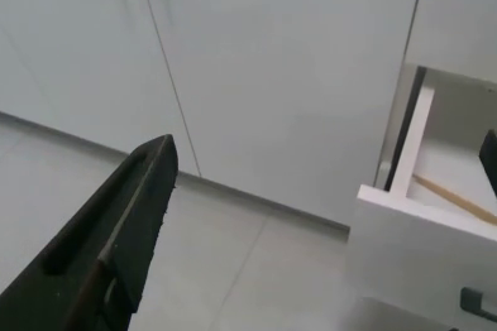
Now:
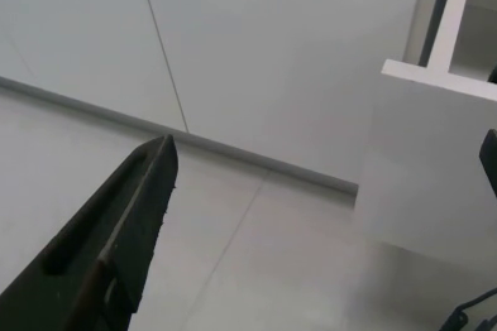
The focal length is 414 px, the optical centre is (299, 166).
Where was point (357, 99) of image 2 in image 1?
[347, 164]
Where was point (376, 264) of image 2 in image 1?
[365, 294]
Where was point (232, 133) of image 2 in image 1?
[240, 180]
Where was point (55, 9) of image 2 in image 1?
[86, 76]
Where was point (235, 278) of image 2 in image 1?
[244, 306]
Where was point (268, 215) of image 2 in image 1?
[272, 249]
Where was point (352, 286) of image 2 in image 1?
[344, 313]
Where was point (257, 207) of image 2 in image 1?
[262, 242]
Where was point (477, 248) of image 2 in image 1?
[437, 305]
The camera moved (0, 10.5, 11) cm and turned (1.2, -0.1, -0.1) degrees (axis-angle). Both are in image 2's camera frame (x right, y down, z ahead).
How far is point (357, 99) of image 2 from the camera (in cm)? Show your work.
Match in image 1: (347, 164)
Lens distortion: small
Corrected for the turn = (347, 164) rotated by (-1.2, 0.1, 0.1) degrees = (348, 173)
Shift in y = 173 − 99 = 74 px
Pixels from centre = 173 − 166 = 7 px
Depth = (focal length × move down − pixels from centre × move ahead) ÷ shift = (414 × 10.5 − 7 × 11) ÷ 74 = (4347 − 77) ÷ 74 = 4270 ÷ 74 = 57.7 cm
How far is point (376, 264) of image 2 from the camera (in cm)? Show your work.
Match in image 1: (365, 294)
Lens distortion: small
Corrected for the turn = (365, 294) rotated by (-1.2, 0.1, 0.1) degrees = (366, 304)
Shift in y = 304 − 264 = 40 px
Pixels from centre = 304 − 166 = 138 px
Depth = (focal length × move down − pixels from centre × move ahead) ÷ shift = (414 × 10.5 − 138 × 11) ÷ 40 = (4347 − 1518) ÷ 40 = 2829 ÷ 40 = 70.7 cm
